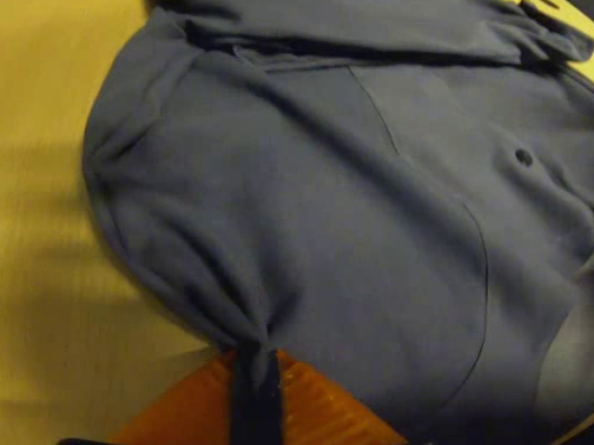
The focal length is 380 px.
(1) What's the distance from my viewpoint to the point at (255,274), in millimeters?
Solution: 167 mm.
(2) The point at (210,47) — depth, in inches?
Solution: 9.3 in.
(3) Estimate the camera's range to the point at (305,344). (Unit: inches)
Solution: 6.1 in.
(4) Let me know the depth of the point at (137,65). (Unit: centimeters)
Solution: 22.4 cm.
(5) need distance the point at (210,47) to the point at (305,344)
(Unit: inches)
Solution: 8.8 in.
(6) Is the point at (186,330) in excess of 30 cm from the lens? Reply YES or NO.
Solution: NO.
